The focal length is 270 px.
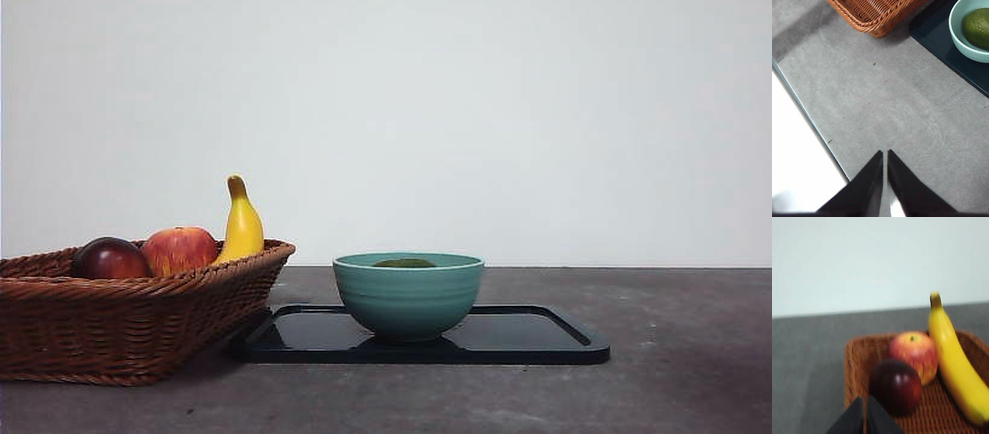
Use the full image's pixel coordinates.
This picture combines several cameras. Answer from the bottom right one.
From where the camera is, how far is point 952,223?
2.210 feet

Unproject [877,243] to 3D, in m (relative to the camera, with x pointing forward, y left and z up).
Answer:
(0.666, 0.007, 0.193)

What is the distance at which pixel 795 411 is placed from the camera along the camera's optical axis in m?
0.354

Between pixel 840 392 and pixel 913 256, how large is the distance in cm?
42.3

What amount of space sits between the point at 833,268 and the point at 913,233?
0.209m

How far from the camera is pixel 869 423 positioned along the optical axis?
9.9cm

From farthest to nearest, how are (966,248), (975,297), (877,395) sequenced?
(975,297)
(966,248)
(877,395)

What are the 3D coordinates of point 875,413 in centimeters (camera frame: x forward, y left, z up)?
(10.2, 0.2, -3.3)

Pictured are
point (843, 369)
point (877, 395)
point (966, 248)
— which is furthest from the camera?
point (966, 248)

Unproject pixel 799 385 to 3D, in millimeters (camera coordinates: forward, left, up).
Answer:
(410, 123, -92)

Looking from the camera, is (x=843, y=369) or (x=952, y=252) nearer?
(x=843, y=369)

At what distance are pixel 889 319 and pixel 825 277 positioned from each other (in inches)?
7.51

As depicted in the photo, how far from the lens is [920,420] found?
0.323 meters

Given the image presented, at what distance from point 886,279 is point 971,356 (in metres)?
0.364

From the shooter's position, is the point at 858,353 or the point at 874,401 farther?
the point at 858,353

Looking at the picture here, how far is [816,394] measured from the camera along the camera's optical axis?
38.9cm

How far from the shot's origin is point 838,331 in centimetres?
60.6

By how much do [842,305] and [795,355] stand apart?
0.800ft

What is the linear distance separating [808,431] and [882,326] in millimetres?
343

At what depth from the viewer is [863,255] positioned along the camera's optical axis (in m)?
0.672

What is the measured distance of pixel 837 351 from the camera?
0.517 m

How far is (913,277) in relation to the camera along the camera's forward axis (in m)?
0.712

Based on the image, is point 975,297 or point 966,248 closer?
point 966,248
